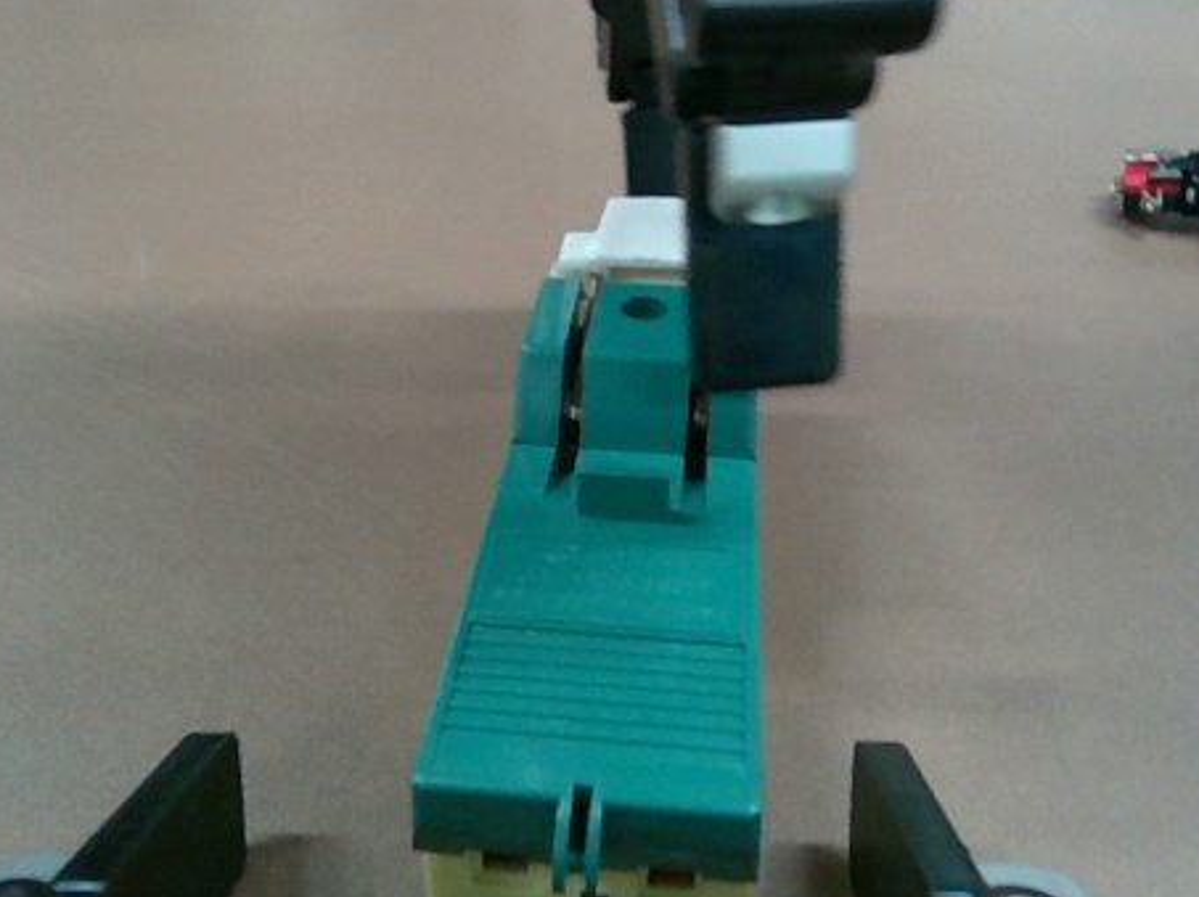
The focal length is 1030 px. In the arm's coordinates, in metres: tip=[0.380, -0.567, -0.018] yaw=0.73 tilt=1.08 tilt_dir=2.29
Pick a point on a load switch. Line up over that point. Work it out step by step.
Load switch: pixel (610, 641)
Spot straight below the gripper: (550, 798)
Error right in the image ≈ 0.009 m
Error up in the image ≈ -0.002 m
Image right, in the arm's axes = (cos(yaw), sin(yaw)) = (cos(0.73), sin(0.73)) = (0.745, 0.667)
Image up, in the arm's axes = (-sin(yaw), cos(yaw)) = (-0.667, 0.745)
Move = error right × image right + error up × image up = 0.009 × (0.745, 0.667) + (-0.002) × (-0.667, 0.745) = (0.008, 0.005) m
Goal = tip + move = (0.380, -0.567) + (0.008, 0.005) = (0.388, -0.562) m
Length of the move = √(0.008² + 0.005²) = 0.009 m
Lined up already (within 0.02 m)? 0.009 < 0.02, so yes
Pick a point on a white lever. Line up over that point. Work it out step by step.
White lever: pixel (620, 239)
Spot straight below the gripper: (550, 798)
Error right in the image ≈ 0.011 m
Error up in the image ≈ 0.088 m
Image right, in the arm's axes = (cos(yaw), sin(yaw)) = (cos(0.73), sin(0.73)) = (0.745, 0.667)
Image up, in the arm's axes = (-sin(yaw), cos(yaw)) = (-0.667, 0.745)
Move = error right × image right + error up × image up = 0.011 × (0.745, 0.667) + 0.088 × (-0.667, 0.745) = (-0.051, 0.073) m
Goal = tip + move = (0.380, -0.567) + (-0.051, 0.073) = (0.329, -0.494) m
Length of the move = √((-0.051)² + 0.073²) = 0.089 m
Lined up already (within 0.02 m)? 0.089 ≥ 0.02, so no
